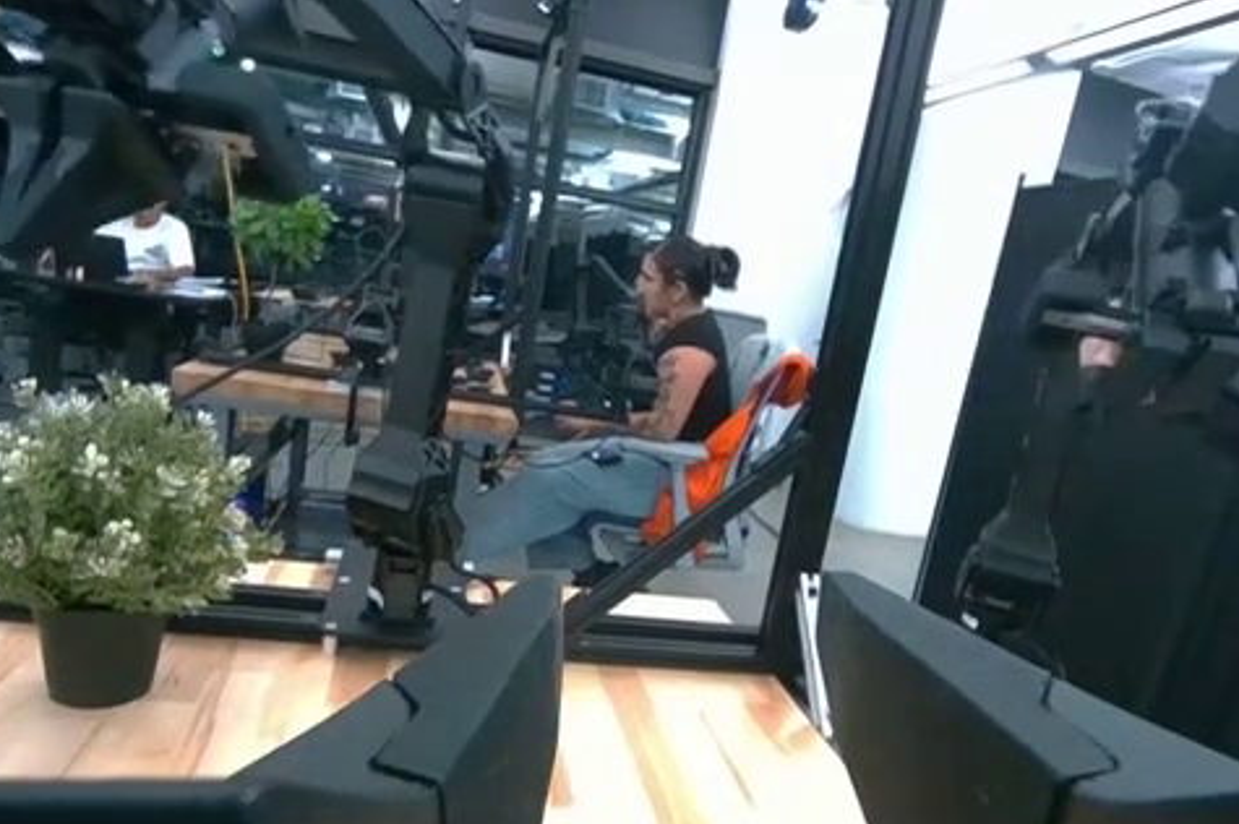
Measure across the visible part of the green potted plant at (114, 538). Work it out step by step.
Actual size ≈ 15.6 cm
Edge pixels: (11, 424), (180, 612)
Size in pixels = √((180 − 11)² + (612 − 424)²) = 253 px
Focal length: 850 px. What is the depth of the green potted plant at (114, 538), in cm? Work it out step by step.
Distance = focal length × actual size / size in pixels = 850 × 15.6 / 253 = 52.4 cm
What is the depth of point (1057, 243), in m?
2.488
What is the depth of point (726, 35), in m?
3.585
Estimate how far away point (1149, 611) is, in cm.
218.1
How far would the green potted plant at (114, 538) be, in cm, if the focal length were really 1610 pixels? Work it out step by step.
Distance = focal length × actual size / size in pixels = 1610 × 15.6 / 253 = 99.3 cm
